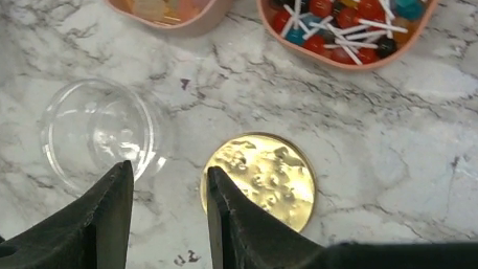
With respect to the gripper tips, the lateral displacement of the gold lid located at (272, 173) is 6.9 centimetres to the right.
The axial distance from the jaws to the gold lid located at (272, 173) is 7.8 centimetres.
